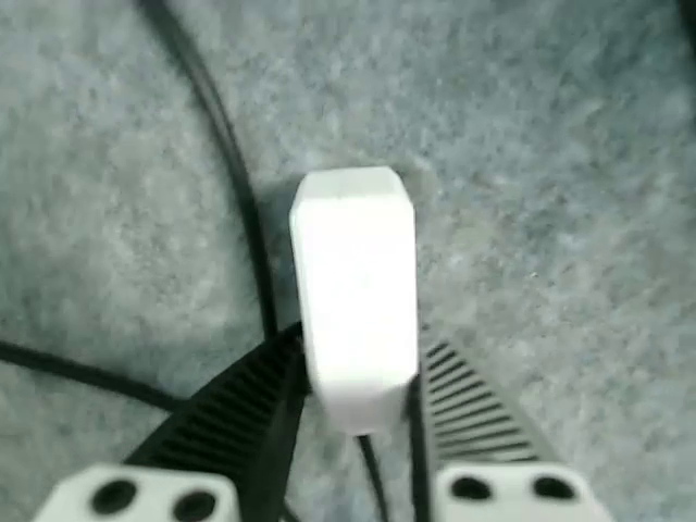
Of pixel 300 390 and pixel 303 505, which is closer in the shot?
pixel 300 390

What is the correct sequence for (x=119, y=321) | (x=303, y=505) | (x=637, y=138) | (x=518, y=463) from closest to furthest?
1. (x=518, y=463)
2. (x=637, y=138)
3. (x=119, y=321)
4. (x=303, y=505)

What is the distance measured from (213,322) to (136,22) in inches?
2.62

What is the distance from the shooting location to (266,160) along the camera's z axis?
0.104 metres

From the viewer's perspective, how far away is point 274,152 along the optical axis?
10.3cm

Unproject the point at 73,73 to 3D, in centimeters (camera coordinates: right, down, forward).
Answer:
(-5.4, -3.7, 9.8)

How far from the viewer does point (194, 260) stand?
0.373 ft

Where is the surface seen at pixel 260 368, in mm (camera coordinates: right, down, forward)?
(-19, 23, 107)

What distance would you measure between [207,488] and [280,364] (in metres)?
0.039

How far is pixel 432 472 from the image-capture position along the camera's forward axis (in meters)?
0.078

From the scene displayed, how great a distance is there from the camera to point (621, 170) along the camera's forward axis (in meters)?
0.102

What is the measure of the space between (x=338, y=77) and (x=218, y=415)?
0.227 ft

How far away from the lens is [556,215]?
0.349 feet

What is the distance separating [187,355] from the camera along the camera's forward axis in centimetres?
12.5

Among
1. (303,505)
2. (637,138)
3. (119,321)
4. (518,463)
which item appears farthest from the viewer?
(303,505)

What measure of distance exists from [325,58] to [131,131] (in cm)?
4.3

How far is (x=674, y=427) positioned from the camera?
0.131 meters

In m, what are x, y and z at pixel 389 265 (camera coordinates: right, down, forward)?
(0.008, 0.001, 0.091)

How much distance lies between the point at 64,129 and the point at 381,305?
0.075 metres

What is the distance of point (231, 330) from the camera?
0.121m

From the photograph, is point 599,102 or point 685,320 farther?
point 685,320

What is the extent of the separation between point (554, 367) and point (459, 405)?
4.2 cm

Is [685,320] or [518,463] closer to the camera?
[518,463]
